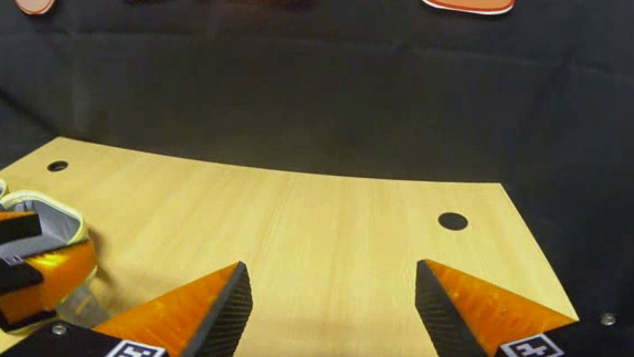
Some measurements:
Given the spot at [112, 326] and the spot at [616, 109], return the one closer to the camera.
A. the spot at [616, 109] B. the spot at [112, 326]
B.
In terms of distance from the camera, does the spot at [145, 310] exceed the spot at [377, 253]?
A. No B. Yes
A.
depth of the spot at [547, 2]
A. 42.2 centimetres B. 19.9 centimetres C. 89.5 centimetres D. 189.9 centimetres
A.
The spot at [551, 337] closer than 3 centimetres to the lens?
A. Yes B. No
B.
Compute the depth of the spot at [564, 135] in camera coordinates.
A. 58.0 centimetres B. 17.6 centimetres C. 26.2 centimetres D. 39.0 centimetres
A.
